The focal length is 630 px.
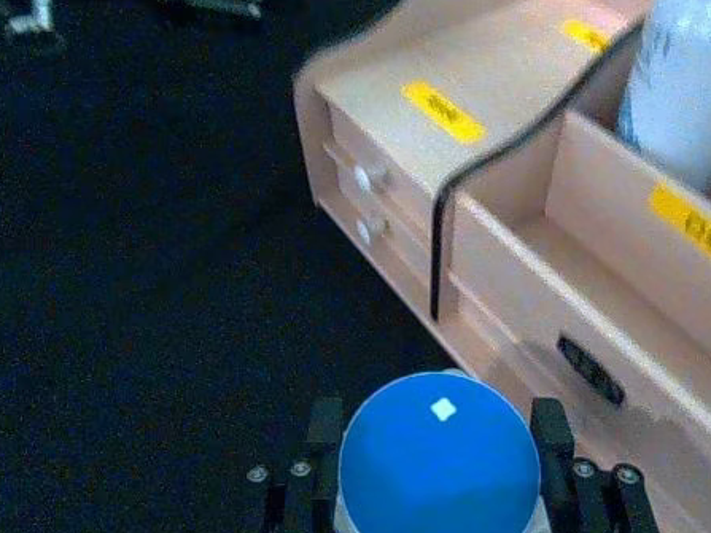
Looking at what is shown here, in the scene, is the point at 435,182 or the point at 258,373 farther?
the point at 258,373

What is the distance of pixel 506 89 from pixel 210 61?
258mm

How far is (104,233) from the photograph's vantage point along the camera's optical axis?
363 millimetres

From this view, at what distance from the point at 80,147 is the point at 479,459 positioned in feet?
1.162

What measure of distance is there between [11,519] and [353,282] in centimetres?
17.6

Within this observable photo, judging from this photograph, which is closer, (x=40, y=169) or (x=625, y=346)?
(x=625, y=346)

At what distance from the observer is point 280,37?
0.485 meters

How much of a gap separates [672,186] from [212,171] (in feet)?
0.881

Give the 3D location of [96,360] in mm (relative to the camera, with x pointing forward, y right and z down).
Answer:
(311, -122, 44)

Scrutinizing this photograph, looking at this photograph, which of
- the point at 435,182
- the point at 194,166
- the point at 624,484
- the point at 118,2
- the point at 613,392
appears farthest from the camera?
the point at 118,2

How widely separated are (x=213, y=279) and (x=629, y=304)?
20.5 centimetres

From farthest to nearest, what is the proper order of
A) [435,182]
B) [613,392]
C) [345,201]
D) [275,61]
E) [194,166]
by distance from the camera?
[275,61], [194,166], [345,201], [435,182], [613,392]

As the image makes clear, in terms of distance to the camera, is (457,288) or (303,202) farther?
(303,202)

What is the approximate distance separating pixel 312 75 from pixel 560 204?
0.440ft

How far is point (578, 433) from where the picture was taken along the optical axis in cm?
24.8

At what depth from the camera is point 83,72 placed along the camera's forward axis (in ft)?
1.526

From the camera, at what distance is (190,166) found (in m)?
0.393

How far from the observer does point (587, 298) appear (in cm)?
26.0

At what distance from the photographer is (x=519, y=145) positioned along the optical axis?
244 mm

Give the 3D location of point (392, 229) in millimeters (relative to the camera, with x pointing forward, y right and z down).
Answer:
(319, 19, -19)

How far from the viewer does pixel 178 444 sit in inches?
11.12

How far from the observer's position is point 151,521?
0.864ft

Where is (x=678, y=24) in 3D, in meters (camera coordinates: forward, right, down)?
(0.195, 0.108, -0.081)
